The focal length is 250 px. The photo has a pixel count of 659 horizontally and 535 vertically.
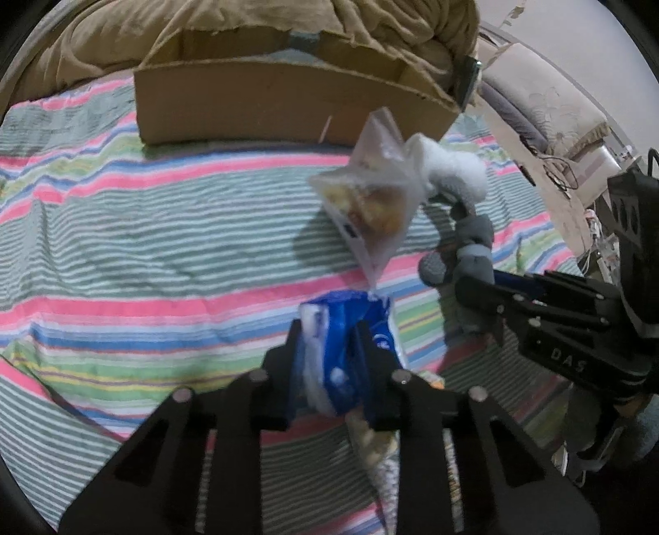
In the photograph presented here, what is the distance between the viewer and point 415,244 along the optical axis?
17.7 centimetres

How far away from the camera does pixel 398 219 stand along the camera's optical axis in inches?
5.33

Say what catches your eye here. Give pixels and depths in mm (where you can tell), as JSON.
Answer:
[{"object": "clear snack bag", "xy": [373, 198]}, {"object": "striped bedspread", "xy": [143, 230], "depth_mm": 111}, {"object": "blue tissue pack", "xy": [341, 341], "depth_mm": 105}]

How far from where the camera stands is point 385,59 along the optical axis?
0.679 ft

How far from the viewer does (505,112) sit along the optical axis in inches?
31.94

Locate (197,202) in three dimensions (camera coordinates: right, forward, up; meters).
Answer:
(-0.076, 0.130, 0.038)

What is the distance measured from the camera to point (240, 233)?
13.0cm

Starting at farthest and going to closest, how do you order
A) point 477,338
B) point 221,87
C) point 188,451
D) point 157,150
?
point 477,338
point 157,150
point 221,87
point 188,451

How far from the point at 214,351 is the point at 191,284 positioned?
0.038 m

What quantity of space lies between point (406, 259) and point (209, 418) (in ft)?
0.513

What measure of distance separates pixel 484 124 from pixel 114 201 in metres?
0.539

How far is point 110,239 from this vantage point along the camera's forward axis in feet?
0.334

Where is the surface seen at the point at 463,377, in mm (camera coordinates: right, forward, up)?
(108, 166, -88)

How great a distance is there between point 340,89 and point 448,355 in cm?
20.4

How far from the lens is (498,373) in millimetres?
171

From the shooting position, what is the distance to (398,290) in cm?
16.8

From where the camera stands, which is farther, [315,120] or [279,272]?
[315,120]

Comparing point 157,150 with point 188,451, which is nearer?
point 188,451
